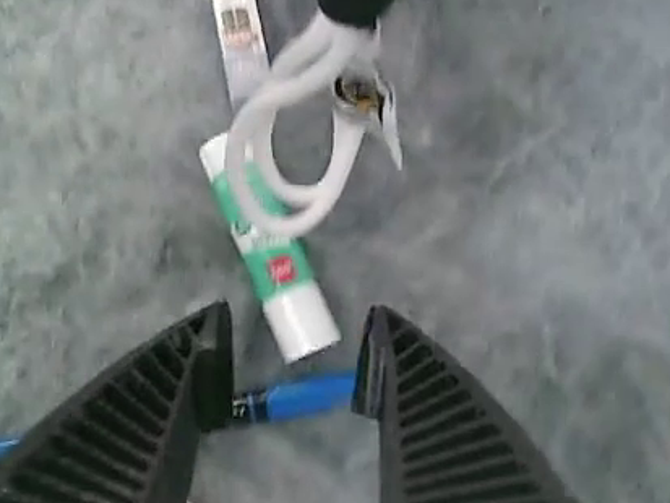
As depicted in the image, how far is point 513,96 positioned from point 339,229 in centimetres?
9.5

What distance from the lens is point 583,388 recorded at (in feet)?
0.889

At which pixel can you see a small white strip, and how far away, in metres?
(232, 25), 0.300 metres

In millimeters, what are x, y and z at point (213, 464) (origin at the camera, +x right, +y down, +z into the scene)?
(-41, 72, 252)

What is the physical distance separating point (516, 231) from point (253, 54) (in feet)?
0.417

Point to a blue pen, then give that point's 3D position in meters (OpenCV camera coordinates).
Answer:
(294,396), at (-0.014, 0.049, 0.252)

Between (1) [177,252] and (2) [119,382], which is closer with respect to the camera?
(2) [119,382]

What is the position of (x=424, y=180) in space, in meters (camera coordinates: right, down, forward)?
(0.035, -0.028, 0.289)

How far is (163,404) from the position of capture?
107 mm

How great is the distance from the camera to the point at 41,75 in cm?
28.9

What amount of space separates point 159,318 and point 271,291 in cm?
4.4

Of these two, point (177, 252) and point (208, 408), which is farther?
point (177, 252)

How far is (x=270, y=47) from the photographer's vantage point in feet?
0.986

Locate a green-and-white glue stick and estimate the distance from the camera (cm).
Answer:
[270,253], 25.5 cm

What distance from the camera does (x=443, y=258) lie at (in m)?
0.280

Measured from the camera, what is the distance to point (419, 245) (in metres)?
0.281

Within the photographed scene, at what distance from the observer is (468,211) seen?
0.942 feet

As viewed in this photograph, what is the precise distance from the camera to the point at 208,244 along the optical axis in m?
0.272

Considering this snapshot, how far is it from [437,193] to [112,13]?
0.155m
